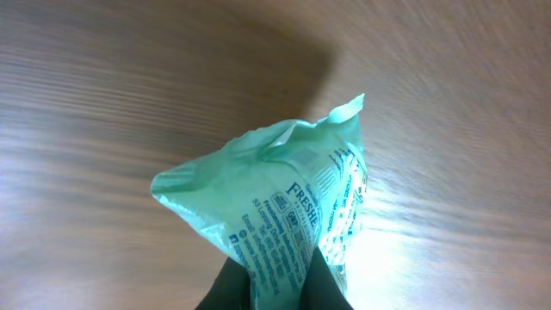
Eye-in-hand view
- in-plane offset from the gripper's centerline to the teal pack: 0cm to the left / 3cm up.
